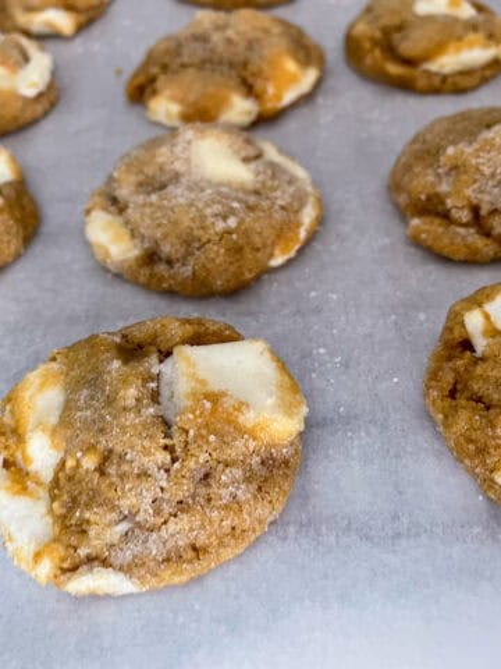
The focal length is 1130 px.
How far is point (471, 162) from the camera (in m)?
0.29
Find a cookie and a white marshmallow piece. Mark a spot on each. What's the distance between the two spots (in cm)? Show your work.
Cookie: pixel (201, 212), depth: about 29.0 cm
White marshmallow piece: pixel (237, 383), depth: about 25.8 cm
Gap across the image: about 4.4 cm
Depth gap = 29.0 - 25.8 = 3.2 cm
Total distance = sqrt(gap across the image^2 + depth gap^2) = sqrt(4.4^2 + 3.2^2) = 5.4 cm
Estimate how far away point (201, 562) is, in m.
0.24
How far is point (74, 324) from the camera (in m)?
0.29
